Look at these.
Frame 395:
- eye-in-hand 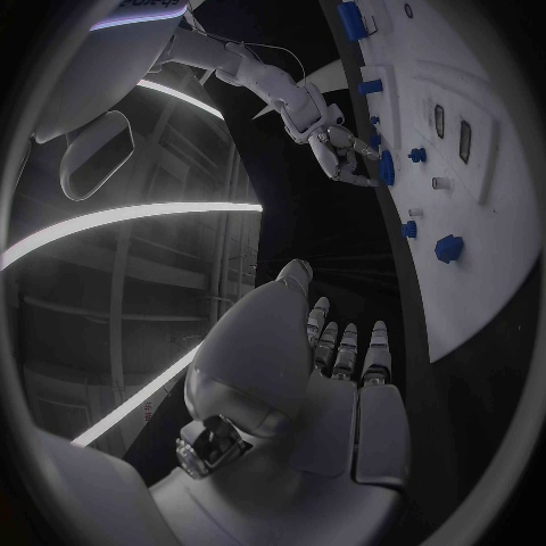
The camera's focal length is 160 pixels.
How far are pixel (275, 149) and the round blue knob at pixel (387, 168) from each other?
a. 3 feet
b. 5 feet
b
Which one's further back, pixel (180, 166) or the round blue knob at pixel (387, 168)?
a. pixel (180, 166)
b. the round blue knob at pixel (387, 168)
a
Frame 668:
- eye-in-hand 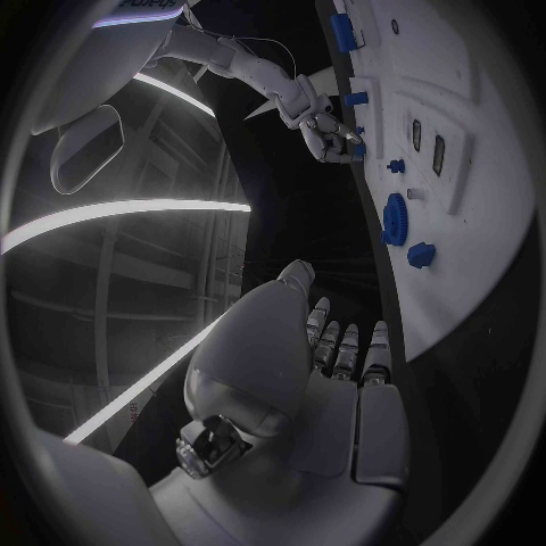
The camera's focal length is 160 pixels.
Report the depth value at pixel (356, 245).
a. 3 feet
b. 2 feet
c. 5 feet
a
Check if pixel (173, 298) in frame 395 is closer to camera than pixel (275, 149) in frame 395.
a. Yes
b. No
b
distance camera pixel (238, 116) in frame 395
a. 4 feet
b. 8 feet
a
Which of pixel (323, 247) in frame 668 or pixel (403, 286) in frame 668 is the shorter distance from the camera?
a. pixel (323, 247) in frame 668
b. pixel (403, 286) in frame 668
b
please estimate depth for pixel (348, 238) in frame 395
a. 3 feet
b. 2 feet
a
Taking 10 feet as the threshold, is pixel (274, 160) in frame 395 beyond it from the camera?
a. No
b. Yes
a
